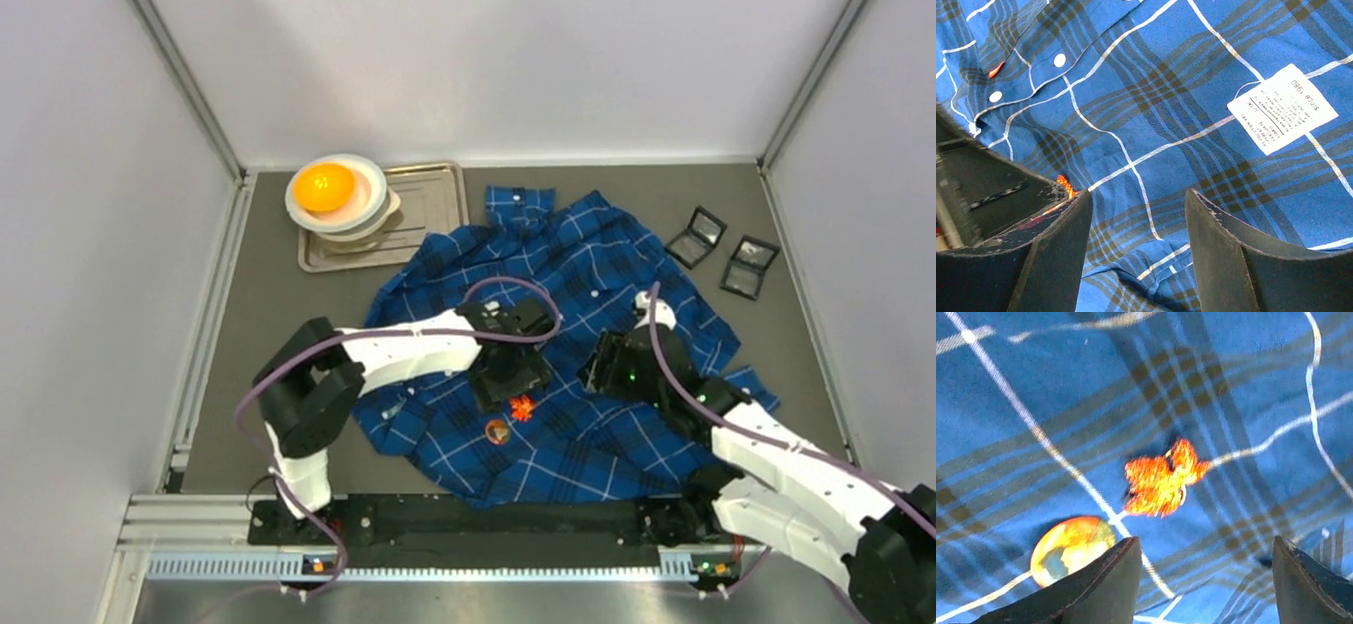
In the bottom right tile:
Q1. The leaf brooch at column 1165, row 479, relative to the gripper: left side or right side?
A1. Left.

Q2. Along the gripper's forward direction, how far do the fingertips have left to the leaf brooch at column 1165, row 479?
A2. About 4.5cm.

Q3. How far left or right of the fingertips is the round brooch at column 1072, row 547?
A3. 6.5cm left.

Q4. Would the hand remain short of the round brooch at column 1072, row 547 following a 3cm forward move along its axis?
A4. No.

